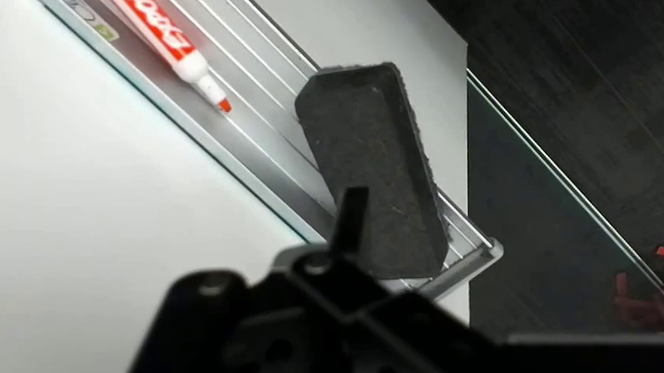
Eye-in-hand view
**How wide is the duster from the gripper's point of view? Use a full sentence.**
To grasp the duster, the gripper must open about 56 mm.

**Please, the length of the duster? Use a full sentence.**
The longest visible dimension of the duster is 127 mm.

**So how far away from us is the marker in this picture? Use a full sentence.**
The marker lies at roughly 305 mm from the camera.

